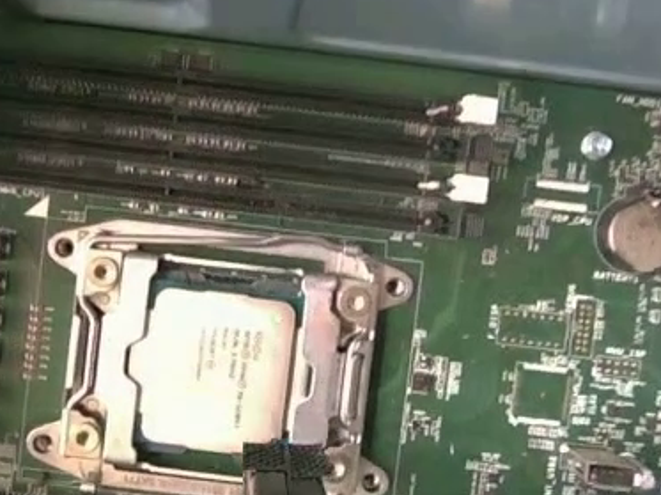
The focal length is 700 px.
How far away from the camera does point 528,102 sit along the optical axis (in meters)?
0.208

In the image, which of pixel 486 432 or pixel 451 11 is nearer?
pixel 451 11

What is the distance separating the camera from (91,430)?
0.190m

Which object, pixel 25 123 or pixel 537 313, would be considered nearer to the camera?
pixel 25 123

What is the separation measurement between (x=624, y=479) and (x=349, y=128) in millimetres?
121

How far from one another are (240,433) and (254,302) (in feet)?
0.120

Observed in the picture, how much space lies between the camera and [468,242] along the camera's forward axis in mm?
208

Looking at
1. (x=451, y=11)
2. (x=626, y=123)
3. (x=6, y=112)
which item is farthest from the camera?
(x=626, y=123)

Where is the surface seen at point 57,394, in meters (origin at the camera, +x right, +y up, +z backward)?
(-0.078, -0.042, -0.195)

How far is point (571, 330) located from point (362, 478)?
7.4cm

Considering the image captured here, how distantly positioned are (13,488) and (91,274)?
6.8 centimetres

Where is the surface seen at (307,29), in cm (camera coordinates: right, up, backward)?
(-0.6, 5.8, -18.4)

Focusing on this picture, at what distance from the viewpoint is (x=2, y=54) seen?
0.613ft

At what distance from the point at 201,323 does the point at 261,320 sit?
1.7 centimetres

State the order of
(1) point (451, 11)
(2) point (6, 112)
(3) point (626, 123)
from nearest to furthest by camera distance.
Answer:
(1) point (451, 11)
(2) point (6, 112)
(3) point (626, 123)

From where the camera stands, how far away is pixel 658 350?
0.712 ft

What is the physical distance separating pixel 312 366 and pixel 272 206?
0.150 ft

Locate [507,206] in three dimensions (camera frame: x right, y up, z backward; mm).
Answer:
(50, 12, -209)

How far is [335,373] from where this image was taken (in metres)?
0.198

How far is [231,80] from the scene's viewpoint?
0.639 ft

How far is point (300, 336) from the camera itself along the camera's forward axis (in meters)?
0.196

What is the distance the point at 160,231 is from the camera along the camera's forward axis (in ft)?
0.638
